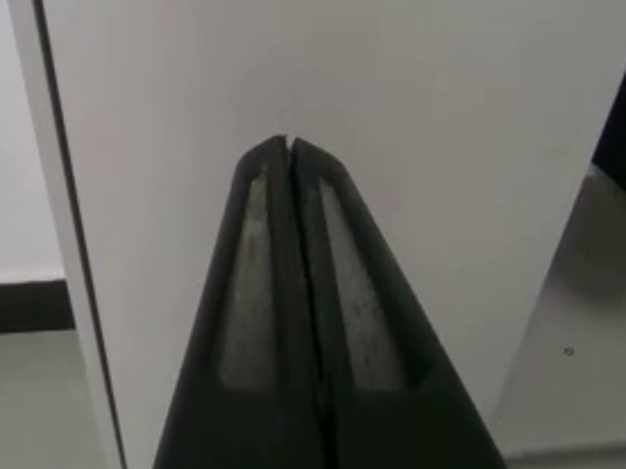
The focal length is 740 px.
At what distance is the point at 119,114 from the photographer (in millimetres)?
277

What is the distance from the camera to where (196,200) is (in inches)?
12.29

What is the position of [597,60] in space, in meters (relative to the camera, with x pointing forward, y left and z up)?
(0.304, -0.111, 0.069)

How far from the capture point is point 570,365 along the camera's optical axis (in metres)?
0.594

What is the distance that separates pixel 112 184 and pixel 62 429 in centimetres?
43.5

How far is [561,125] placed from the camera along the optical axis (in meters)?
0.323

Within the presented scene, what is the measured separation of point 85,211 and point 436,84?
0.152 meters

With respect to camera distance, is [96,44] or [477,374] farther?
[477,374]

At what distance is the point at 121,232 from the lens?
317 millimetres

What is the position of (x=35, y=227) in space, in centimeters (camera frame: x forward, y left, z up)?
(64.9, 25.0, 0.6)

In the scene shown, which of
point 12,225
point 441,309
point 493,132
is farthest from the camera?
point 12,225

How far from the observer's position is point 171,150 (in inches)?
11.53

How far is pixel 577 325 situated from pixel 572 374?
49 millimetres

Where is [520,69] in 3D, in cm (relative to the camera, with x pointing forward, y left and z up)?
(29.9, -8.0, 6.5)

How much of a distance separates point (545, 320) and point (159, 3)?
462 millimetres

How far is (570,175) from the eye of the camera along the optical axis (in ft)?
1.126

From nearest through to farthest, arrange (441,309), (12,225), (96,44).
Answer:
(96,44) < (441,309) < (12,225)

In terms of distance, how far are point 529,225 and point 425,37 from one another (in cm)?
12.0

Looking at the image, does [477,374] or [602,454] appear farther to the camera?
[602,454]

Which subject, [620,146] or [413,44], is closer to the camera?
[413,44]

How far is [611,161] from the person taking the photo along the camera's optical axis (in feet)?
1.420

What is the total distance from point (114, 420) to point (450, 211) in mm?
216

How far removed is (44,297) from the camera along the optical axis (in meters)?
0.699
